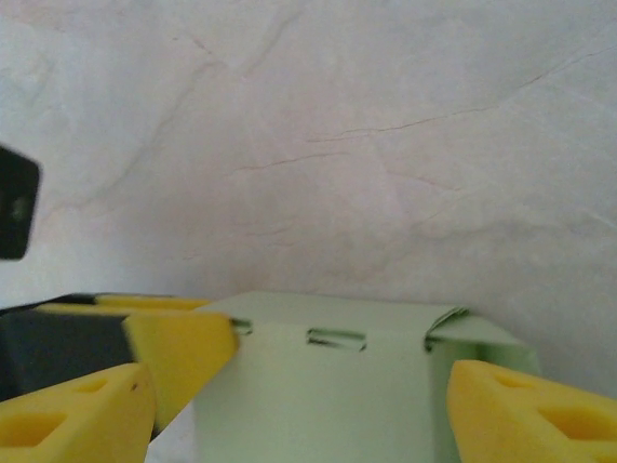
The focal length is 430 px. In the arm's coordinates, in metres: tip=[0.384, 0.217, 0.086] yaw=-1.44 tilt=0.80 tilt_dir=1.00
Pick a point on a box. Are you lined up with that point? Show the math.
Box: pixel (331, 393)
Spot straight below the gripper: (371, 351)
Offset right in the picture: about -0.014 m
Offset up in the picture: about -0.014 m
Picture right, in the arm's axes = (cos(yaw), sin(yaw)) = (cos(-1.44), sin(-1.44)) = (0.130, -0.991)
Picture up, in the arm's axes = (-sin(yaw), cos(yaw)) = (0.991, 0.130)
Move = offset right * picture right + offset up * picture up = -0.014 * (0.130, -0.991) + (-0.014) * (0.991, 0.130) = (-0.016, 0.012) m
New position = tip + move = (0.384, 0.217) + (-0.016, 0.012) = (0.368, 0.229) m
Length of the move = sqrt((-0.016)^2 + 0.012^2) = 0.02000 m
Lined up (within 0.02 m)? 0.02000 >= 0.02, so no
